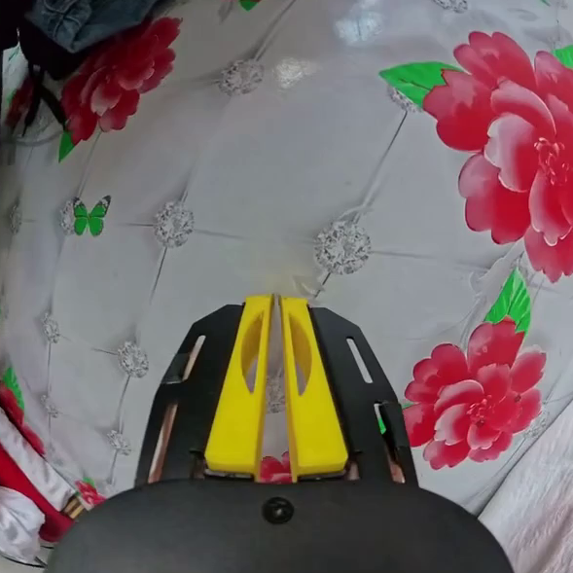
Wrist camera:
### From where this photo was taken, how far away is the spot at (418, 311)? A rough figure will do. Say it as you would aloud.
One hundred seventy-three millimetres.

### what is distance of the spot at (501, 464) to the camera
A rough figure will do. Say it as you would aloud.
One hundred seventy-six millimetres.

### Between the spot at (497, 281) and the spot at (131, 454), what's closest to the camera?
The spot at (497, 281).

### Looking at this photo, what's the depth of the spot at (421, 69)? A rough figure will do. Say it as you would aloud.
One hundred forty-seven millimetres.

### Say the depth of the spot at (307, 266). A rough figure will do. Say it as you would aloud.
One hundred eighty-one millimetres.

